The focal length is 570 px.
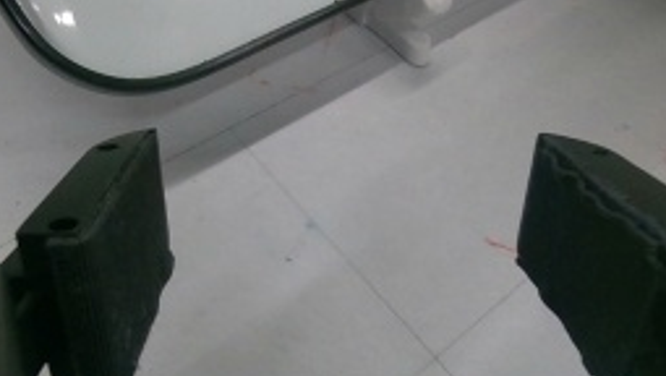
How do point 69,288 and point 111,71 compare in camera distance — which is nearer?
point 69,288

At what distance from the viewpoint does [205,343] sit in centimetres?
13.8

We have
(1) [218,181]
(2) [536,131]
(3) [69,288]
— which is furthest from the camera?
(2) [536,131]

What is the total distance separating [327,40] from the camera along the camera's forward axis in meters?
0.209

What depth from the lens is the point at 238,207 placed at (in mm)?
162

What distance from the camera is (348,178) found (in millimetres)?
174

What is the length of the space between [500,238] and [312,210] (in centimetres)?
5.6

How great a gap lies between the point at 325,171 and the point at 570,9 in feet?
0.445

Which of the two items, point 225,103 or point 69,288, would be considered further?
point 225,103

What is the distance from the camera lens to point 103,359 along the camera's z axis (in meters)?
0.079

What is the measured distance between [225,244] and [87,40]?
2.43 inches

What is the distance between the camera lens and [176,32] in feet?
0.482

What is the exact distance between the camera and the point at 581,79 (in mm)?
214

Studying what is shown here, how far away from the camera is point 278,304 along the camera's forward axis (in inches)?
5.77

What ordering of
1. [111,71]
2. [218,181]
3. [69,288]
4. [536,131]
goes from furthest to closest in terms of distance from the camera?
1. [536,131]
2. [218,181]
3. [111,71]
4. [69,288]

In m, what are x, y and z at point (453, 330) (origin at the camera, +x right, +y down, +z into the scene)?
(0.032, 0.038, 0.149)

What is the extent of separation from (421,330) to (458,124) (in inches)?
2.99

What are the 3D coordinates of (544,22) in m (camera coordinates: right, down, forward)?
(0.083, -0.065, 0.231)

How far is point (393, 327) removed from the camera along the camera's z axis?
0.483 feet

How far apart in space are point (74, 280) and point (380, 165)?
11.6 cm

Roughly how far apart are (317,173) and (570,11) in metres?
0.137

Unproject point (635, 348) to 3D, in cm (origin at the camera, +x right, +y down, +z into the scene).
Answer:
(4.3, 2.3, 8.1)

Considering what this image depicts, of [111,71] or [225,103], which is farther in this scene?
[225,103]
